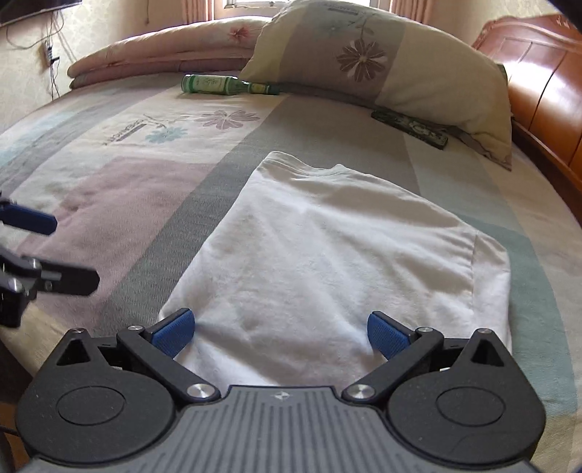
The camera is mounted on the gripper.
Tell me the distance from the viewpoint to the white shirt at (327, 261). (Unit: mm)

184 mm

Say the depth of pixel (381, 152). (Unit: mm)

359 mm

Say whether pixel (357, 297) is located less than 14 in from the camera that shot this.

yes

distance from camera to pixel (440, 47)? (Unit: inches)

16 in

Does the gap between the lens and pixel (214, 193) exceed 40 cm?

no

